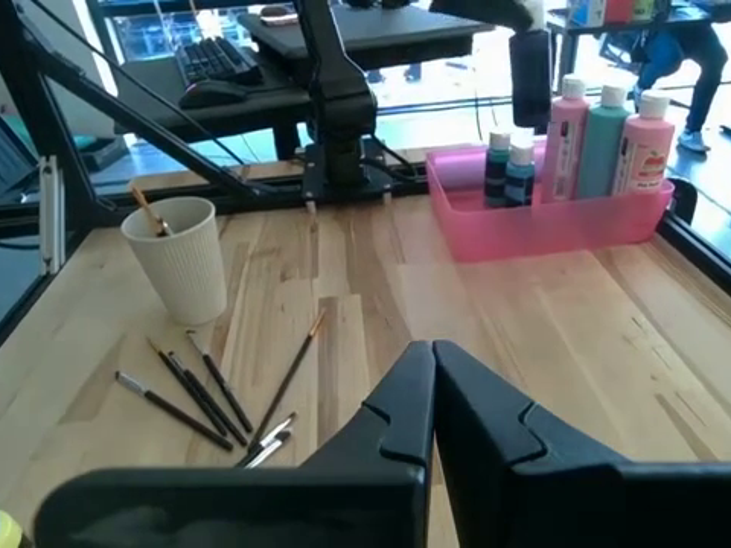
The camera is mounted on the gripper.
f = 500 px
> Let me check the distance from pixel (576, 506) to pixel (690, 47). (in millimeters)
3299
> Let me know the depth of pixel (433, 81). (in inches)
140.0
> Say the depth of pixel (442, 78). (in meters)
3.545
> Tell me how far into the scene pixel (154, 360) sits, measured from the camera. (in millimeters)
466
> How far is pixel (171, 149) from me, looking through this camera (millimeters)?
646
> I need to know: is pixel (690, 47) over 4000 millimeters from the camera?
no
